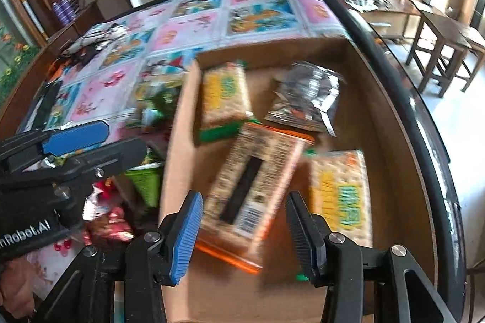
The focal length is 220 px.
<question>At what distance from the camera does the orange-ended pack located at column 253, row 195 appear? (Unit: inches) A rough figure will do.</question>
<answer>7 inches</answer>
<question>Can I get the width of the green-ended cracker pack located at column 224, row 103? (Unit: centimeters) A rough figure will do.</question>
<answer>5 centimeters</answer>
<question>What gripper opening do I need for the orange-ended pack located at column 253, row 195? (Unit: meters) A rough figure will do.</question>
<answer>0.06 meters</answer>
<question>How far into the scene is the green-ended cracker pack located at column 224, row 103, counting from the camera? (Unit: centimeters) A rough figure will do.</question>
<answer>23 centimeters</answer>
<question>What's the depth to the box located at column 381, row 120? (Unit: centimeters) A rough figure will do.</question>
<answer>19 centimeters</answer>
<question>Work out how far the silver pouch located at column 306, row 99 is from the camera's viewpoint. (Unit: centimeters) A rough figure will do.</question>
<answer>20 centimeters</answer>
